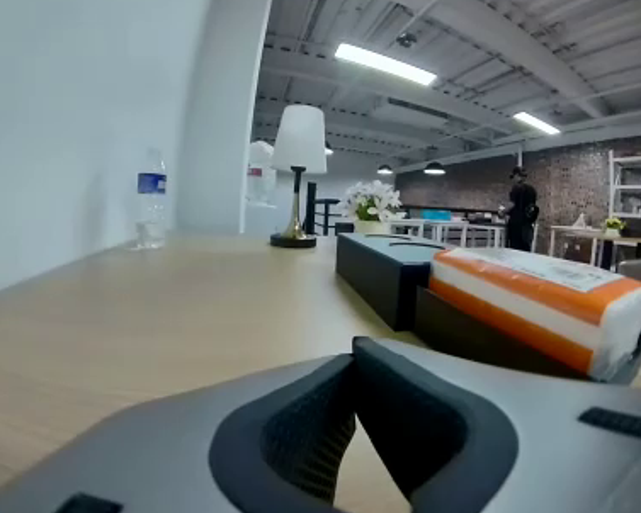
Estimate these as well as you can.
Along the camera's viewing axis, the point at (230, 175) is 1.1 metres out.
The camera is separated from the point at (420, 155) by 4.4 metres.
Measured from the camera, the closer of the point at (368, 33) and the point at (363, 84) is the point at (368, 33).
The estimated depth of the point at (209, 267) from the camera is 0.4 metres.
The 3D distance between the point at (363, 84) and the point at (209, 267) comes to 3.4 metres.
